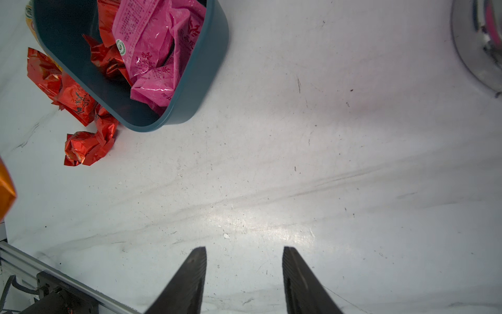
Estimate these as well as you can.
1. Quick one: lateral offset from the jaws to the red sachet @ 44,73? (Unit: meters)
left: 0.310 m
2. how far in front of the tool tip is the red sachet @ 44,73, along the approach
(Unit: meters)
about 0.227 m
3. Tell me whether the hand should shift up or down, as the wrist camera sees it, to point at the red sachet @ 44,73.
up
